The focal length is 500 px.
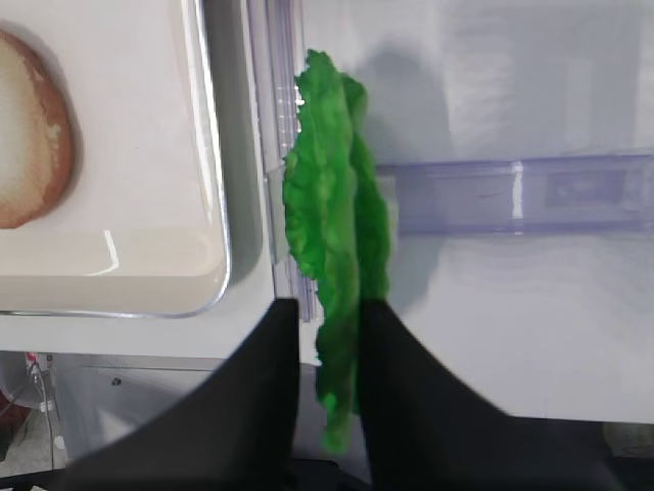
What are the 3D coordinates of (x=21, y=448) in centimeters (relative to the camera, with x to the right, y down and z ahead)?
(-84.1, 59.7, 136.9)

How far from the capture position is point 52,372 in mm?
580

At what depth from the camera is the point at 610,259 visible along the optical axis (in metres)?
0.222

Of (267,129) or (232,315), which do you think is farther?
(232,315)

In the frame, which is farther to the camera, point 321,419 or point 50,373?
point 50,373

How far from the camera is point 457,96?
21.2cm

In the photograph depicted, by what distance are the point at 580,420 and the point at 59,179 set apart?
0.913 ft

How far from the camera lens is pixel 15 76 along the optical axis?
0.218 m

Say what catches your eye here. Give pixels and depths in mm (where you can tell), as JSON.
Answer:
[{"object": "ruffled green lettuce", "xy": [337, 235]}, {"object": "lettuce holder", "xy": [511, 194], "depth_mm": 220}]

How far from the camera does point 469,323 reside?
242mm

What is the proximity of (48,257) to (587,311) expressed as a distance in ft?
0.876

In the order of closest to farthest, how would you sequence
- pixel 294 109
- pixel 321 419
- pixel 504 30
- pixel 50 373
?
pixel 504 30
pixel 294 109
pixel 321 419
pixel 50 373

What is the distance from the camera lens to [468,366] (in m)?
0.249

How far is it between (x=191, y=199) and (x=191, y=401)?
0.177 meters

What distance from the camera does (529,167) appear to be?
0.215m

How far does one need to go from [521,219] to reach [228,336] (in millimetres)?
158

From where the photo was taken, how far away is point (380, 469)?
8.8 centimetres

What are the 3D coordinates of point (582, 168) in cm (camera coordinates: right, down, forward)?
(10.7, -2.6, 21.2)
